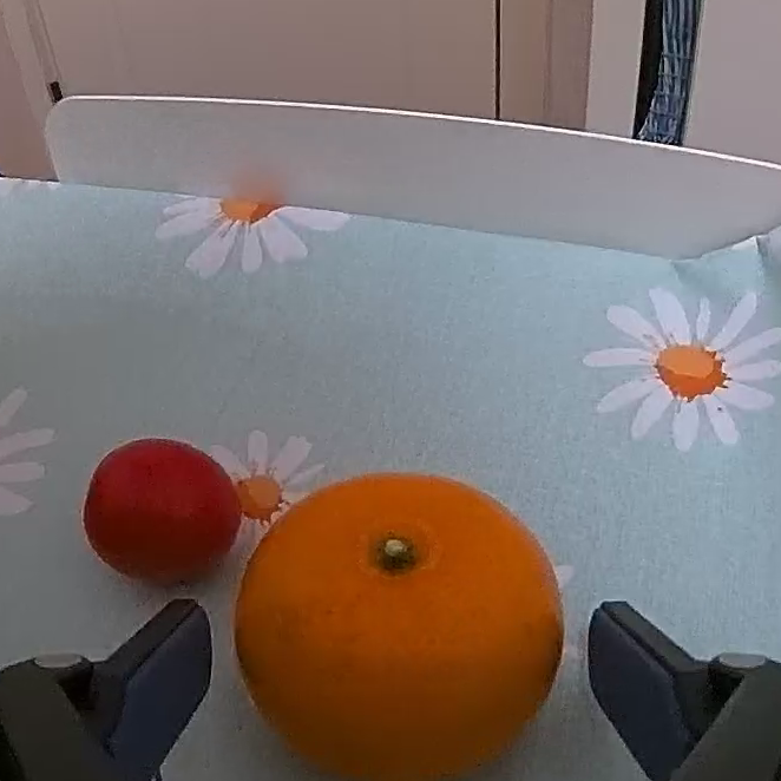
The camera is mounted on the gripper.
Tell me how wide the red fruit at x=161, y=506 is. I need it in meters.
0.033 meters or so.
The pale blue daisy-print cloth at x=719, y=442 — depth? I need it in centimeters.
It's about 20.3 centimeters away.
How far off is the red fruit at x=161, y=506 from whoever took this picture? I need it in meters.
Roughly 0.175 meters.
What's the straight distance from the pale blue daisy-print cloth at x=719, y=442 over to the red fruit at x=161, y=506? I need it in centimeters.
It's about 12.9 centimeters.
